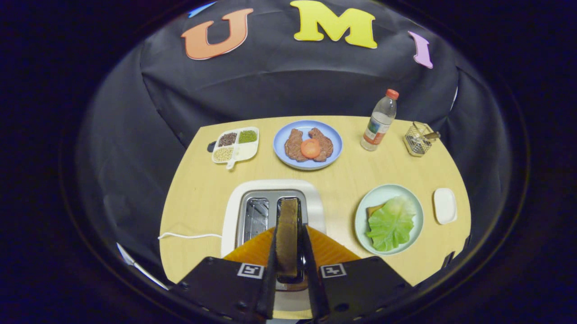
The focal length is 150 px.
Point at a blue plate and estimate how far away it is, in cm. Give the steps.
Pixel: (281, 135)
Edges: (273, 144), (342, 144)
Span in pixels = 342 - 273 = 69 px
Actual span ~ 21.1 cm
Depth = focal length * actual span / span in pixels = 150 * 21.1 / 69 = 45.9 cm
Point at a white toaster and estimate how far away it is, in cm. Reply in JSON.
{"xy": [234, 203], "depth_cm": 16.0}
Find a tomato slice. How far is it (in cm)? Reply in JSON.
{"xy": [310, 147], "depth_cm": 40.7}
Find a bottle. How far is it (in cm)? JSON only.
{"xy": [379, 120], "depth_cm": 32.3}
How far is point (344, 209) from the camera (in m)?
0.310
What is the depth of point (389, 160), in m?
0.397
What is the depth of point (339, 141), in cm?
42.6
